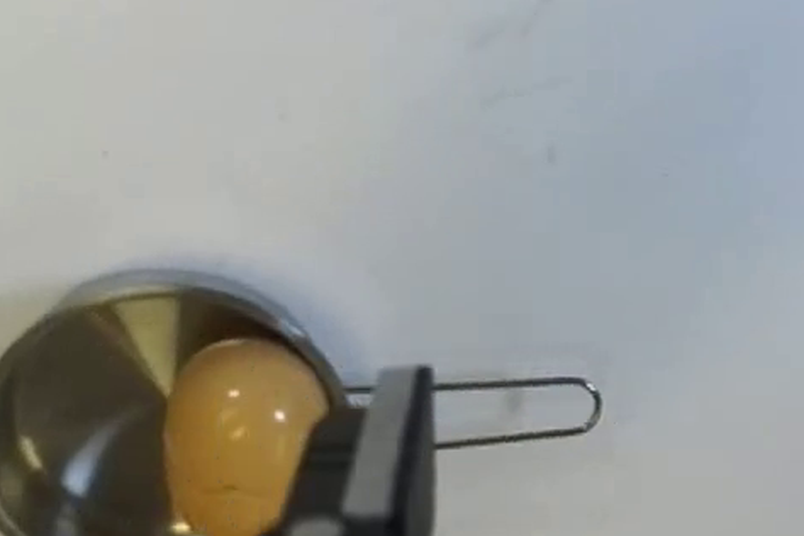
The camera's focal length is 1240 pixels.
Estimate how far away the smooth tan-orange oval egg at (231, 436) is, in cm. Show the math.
Real size ≈ 5.4 cm
Edges: (188, 531), (275, 343)
Size in pixels = √((275 - 188)² + (531 - 343)²) = 207 px
Depth = focal length × real size / size in pixels = 1240 × 5.4 / 207 = 32.3 cm
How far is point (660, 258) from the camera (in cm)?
35.0
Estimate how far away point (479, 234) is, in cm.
33.9
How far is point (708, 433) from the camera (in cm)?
37.6
